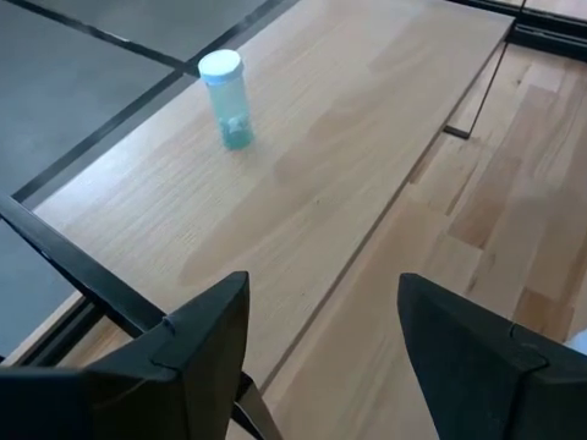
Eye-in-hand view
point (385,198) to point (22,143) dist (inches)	82.1
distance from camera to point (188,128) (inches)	11.9
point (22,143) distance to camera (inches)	72.0
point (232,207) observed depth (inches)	10.0
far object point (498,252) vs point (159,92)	point (159,92)
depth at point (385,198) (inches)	9.8
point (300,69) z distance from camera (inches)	13.2
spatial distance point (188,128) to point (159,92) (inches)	73.7
